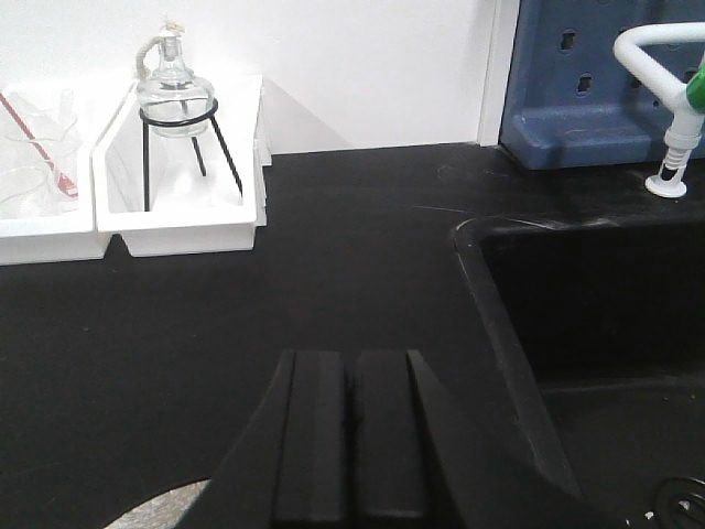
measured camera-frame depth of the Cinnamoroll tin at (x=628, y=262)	Not in the image.
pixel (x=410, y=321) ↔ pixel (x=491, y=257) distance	15.5cm.
